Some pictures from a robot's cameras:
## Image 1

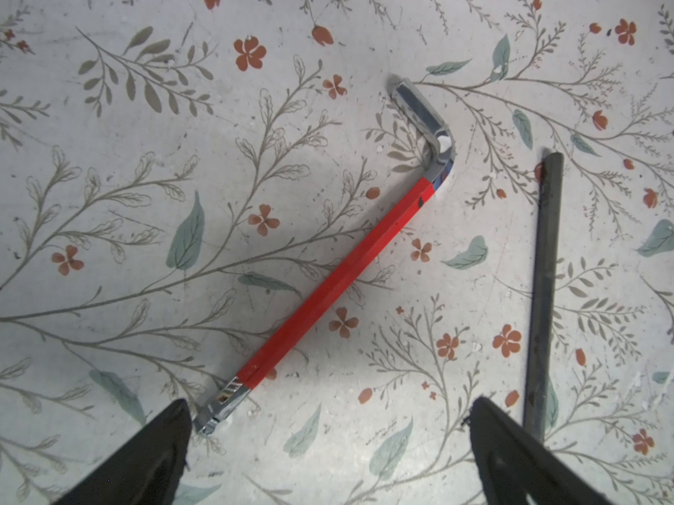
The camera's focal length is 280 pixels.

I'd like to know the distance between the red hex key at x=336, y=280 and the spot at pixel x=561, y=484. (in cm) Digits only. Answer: 9.4
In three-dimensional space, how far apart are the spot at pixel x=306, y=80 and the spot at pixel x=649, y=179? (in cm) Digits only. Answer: 21.9
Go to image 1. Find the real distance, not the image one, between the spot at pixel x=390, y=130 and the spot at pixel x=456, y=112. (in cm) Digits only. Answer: 4.1
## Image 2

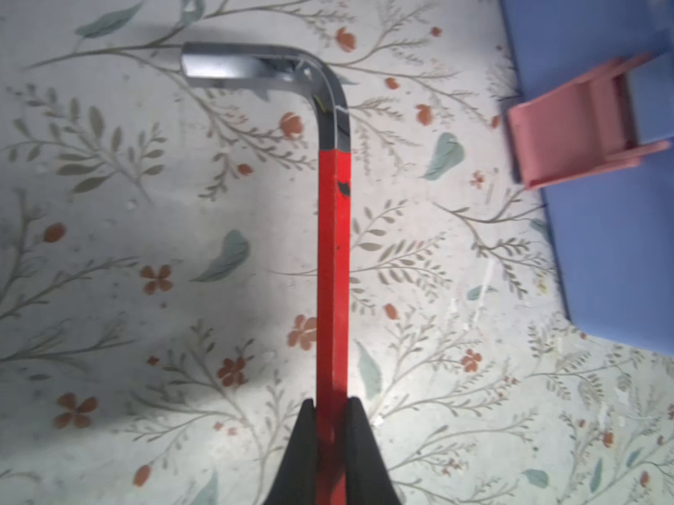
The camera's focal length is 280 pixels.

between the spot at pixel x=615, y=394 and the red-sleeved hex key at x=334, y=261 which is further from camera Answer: spot at pixel x=615, y=394
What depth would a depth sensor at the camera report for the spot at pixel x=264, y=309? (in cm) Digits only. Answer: 13.2
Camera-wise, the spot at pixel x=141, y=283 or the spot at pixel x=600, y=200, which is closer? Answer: spot at pixel x=141, y=283
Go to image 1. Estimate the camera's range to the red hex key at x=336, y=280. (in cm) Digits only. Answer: 13.5
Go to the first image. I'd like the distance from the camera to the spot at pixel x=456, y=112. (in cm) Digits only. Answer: 16.2
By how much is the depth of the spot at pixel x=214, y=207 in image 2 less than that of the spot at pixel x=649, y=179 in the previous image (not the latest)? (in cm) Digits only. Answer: 5.8
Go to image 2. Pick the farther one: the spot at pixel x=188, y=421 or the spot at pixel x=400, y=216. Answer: spot at pixel x=400, y=216
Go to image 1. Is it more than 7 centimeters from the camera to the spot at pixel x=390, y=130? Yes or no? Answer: yes
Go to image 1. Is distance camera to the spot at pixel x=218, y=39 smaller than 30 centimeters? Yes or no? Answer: yes
